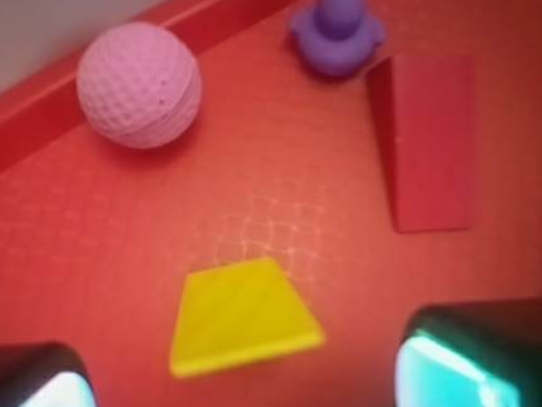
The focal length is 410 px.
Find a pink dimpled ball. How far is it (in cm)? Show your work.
Position in the image: (139, 85)
Endpoints: (76, 86), (202, 86)
Apparent span = 202 - 76 = 126 px
True span: about 3.7 cm
Depth = focal length * true span / apparent span = 410 * 3.7 / 126 = 12.0 cm
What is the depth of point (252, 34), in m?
0.163
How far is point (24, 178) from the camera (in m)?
0.145
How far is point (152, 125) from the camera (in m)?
0.124
